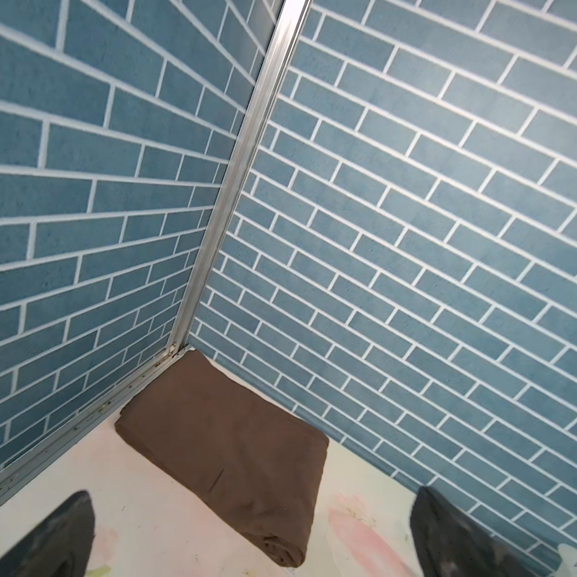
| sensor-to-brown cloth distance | 52.5 cm |
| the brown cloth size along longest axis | 31.6 cm |
